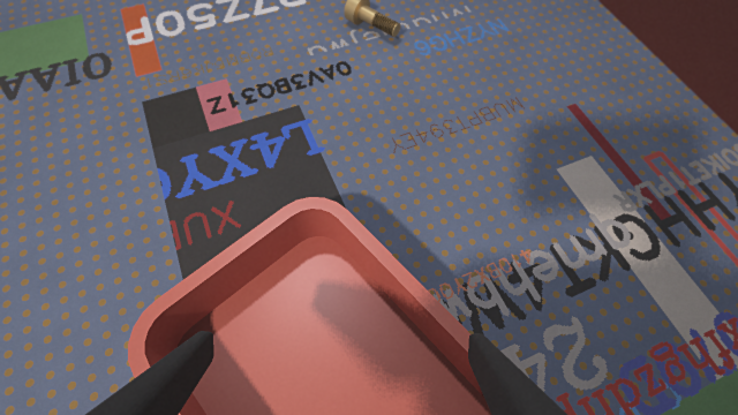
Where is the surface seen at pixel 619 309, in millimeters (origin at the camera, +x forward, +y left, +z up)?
(206, -125, -51)

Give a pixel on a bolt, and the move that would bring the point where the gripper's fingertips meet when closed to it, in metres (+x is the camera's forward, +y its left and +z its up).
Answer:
[369,16], offset (0.151, -0.009, 0.177)

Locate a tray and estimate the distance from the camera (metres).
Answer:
(313,326), 0.195 metres

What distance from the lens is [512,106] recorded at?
10.50 inches

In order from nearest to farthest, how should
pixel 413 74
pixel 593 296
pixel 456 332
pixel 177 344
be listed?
1. pixel 456 332
2. pixel 177 344
3. pixel 593 296
4. pixel 413 74

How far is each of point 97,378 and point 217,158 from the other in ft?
0.407

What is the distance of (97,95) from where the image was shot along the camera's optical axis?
26.1cm

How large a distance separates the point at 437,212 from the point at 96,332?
0.179 m

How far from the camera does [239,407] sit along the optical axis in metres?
0.178

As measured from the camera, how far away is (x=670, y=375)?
0.192m

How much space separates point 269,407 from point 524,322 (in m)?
0.125

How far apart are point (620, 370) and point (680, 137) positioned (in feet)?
0.518

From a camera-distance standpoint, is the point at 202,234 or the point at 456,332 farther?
the point at 202,234

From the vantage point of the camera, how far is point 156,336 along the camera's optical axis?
0.553 feet

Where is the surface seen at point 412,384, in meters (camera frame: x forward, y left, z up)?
(0.184, -0.019, -0.079)

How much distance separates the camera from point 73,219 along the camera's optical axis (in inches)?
8.67

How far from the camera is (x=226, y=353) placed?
0.188 m

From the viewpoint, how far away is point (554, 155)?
25.0 centimetres

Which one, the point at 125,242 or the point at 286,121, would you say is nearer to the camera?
the point at 125,242
